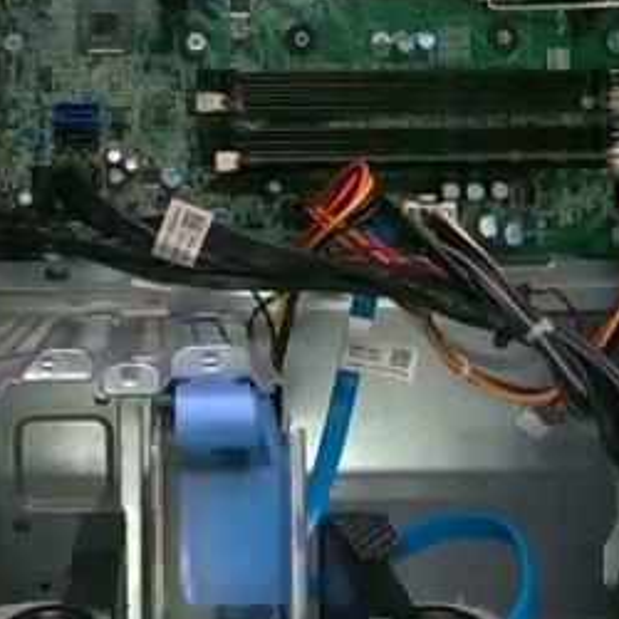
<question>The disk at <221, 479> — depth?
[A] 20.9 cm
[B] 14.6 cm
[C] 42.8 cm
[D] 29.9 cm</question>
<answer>A</answer>
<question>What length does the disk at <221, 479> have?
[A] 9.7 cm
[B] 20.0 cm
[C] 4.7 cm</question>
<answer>C</answer>
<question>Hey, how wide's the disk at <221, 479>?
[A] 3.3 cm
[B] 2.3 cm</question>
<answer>B</answer>
